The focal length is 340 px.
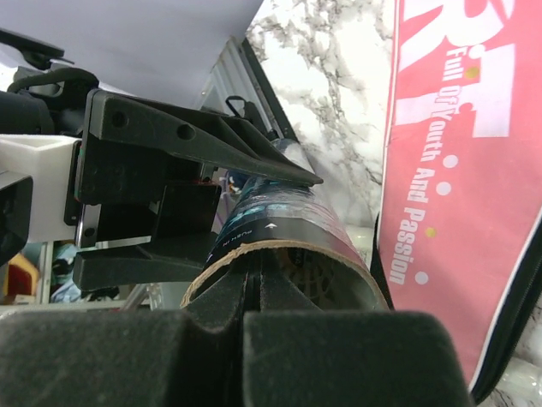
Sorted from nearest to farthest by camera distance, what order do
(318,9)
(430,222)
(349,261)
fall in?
(349,261) → (430,222) → (318,9)

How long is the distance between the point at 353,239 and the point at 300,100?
239mm

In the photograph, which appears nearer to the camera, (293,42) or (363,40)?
(363,40)

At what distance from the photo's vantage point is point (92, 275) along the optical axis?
0.607ft

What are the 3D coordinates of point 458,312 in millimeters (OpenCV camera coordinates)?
(145, 84, 256)

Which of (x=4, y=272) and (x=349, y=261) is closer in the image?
(x=349, y=261)

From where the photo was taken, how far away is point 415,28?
0.343 m

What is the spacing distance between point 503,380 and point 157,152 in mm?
311

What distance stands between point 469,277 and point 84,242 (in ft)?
0.888

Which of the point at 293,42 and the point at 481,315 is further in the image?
the point at 293,42

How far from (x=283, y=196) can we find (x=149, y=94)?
68.0 centimetres

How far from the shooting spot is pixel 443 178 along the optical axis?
28.4cm

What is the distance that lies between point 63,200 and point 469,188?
289mm

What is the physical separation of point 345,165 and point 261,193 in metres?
0.268

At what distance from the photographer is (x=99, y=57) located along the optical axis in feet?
2.101

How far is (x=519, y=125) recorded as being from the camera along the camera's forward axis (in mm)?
259

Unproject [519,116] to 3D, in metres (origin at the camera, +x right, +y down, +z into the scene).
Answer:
(0.195, -0.068, 0.260)

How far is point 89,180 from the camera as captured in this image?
17.7cm

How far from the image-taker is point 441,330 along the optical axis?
0.033 m

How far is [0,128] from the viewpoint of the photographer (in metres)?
0.199

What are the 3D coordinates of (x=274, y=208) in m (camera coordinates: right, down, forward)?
(0.001, 0.002, 0.140)

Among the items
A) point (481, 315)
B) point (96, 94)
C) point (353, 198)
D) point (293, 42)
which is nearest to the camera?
point (96, 94)

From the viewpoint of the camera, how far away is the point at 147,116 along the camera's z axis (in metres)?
0.170
